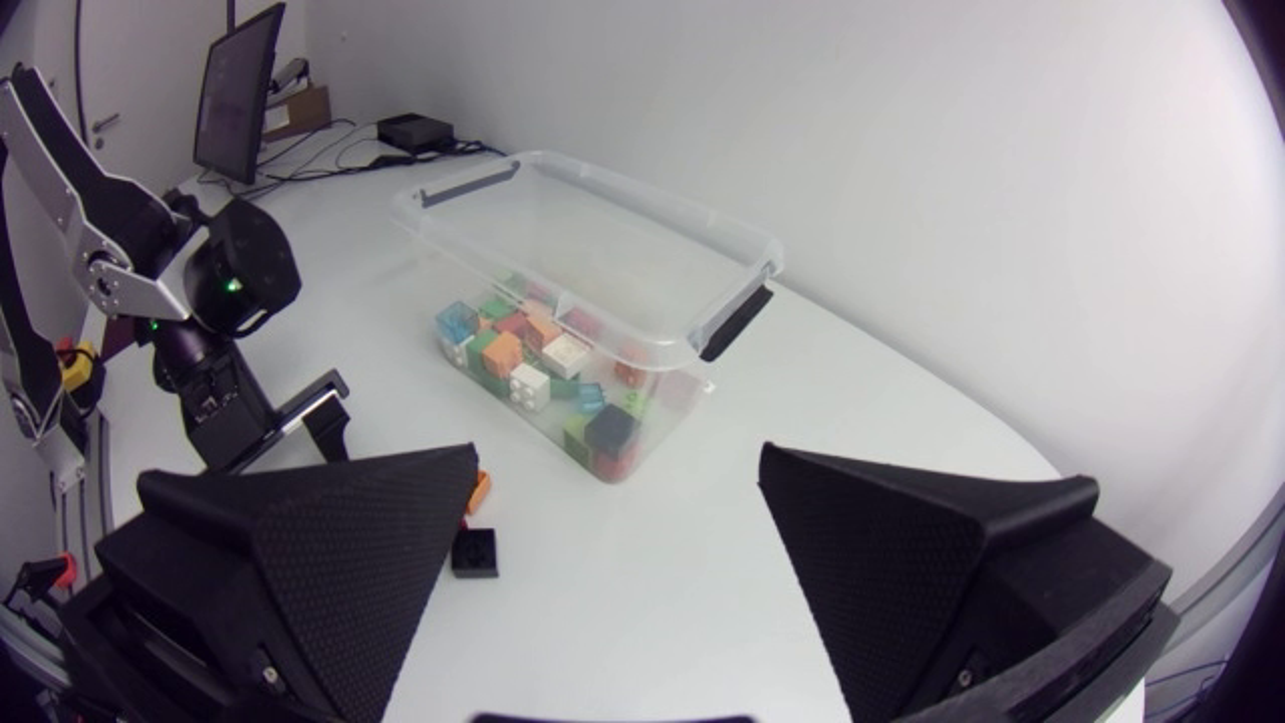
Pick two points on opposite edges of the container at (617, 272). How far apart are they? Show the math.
Real span ≈ 23.2 cm
Opposite edges: (482, 385), (638, 183)
Apparent span = √((638 - 482)² + (385 - 183)²) = 255 px
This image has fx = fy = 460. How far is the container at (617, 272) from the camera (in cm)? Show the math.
Depth = focal length · real span / apparent span = 460 · 23.2 / 255 = 41.9 cm
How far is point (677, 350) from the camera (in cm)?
23.5
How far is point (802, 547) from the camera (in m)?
0.077
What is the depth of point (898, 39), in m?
0.388
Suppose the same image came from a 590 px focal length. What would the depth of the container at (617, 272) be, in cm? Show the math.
Depth = focal length · real span / apparent span = 590 · 23.2 / 255 = 53.7 cm
